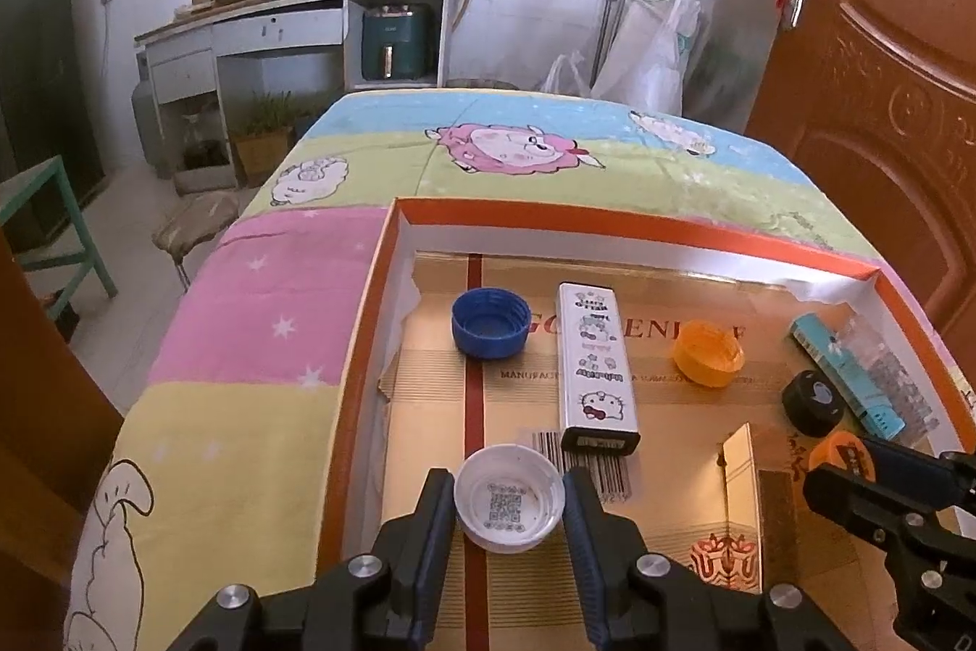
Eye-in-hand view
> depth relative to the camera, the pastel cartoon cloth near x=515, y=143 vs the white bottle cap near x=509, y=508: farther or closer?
farther
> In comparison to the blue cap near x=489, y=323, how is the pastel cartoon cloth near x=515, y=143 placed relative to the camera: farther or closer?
farther
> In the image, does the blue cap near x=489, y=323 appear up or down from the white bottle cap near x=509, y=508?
up
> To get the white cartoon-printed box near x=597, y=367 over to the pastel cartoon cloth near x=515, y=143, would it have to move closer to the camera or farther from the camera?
farther
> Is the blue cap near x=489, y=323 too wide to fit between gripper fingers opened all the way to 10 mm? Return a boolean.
true
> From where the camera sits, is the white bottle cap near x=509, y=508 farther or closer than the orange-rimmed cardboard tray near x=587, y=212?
closer
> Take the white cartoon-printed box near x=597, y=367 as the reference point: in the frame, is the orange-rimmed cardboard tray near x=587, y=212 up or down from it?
up
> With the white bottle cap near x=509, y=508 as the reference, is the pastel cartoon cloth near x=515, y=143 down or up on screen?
up
